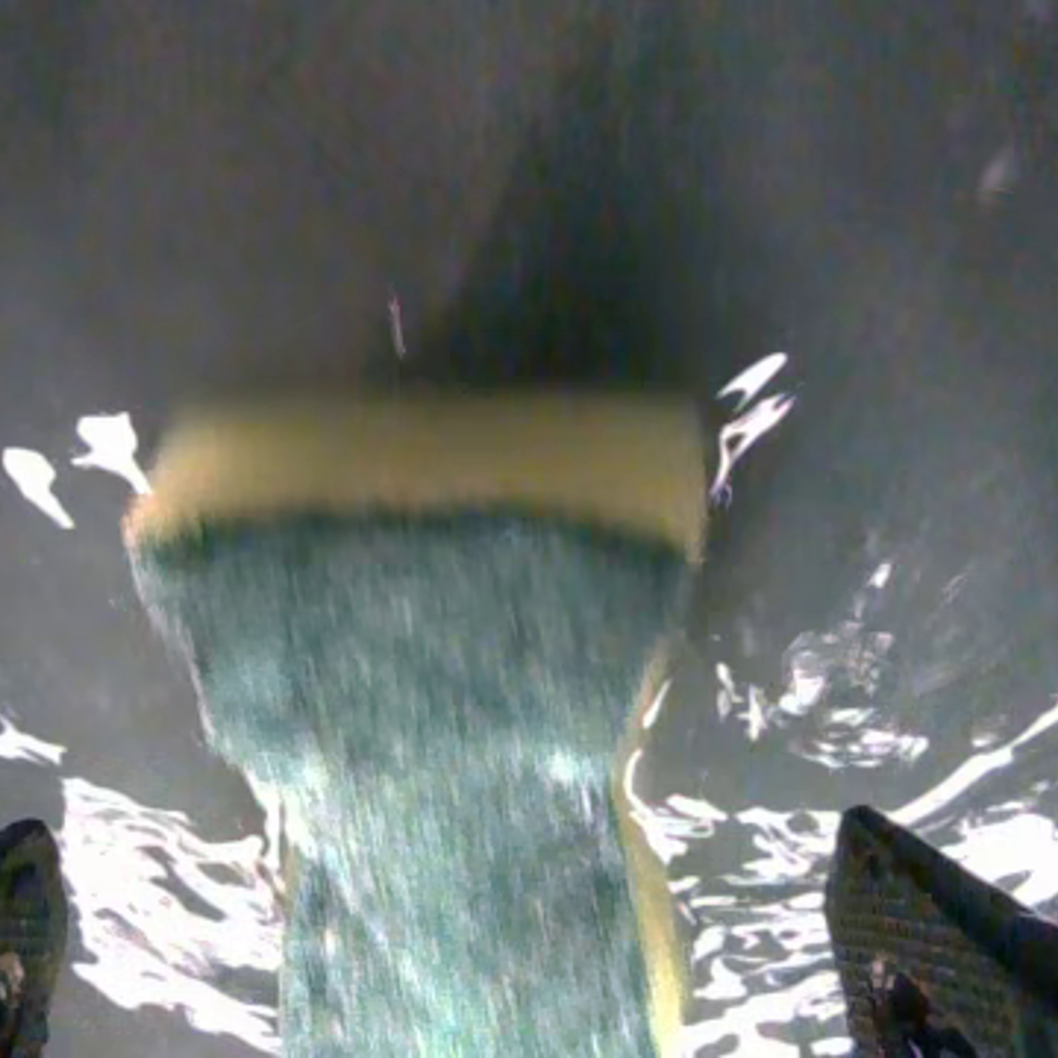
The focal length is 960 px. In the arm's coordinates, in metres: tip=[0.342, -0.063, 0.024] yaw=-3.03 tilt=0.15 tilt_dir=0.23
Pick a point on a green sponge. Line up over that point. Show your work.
Green sponge: pixel (424, 706)
Where the gripper would land: (455, 812)
Error right in the picture ≈ -0.004 m
Error up in the picture ≈ 0.013 m
Picture right, in the arm's axes = (cos(yaw), sin(yaw)) = (cos(-3.03), sin(-3.03)) = (-0.994, -0.111)
Picture up, in the arm's axes = (-sin(yaw), cos(yaw)) = (0.111, -0.994)
Move = error right × picture right + error up × picture up = -0.004 × (-0.994, -0.111) + 0.013 × (0.111, -0.994) = (0.005, -0.012) m
New position = tip + move = (0.342, -0.063) + (0.005, -0.012) = (0.347, -0.075) m
Distance to move = √(0.005² + (-0.012)²) = 0.013 m
Lined up to begin with (within 0.02 m)? 0.013 < 0.02, so yes
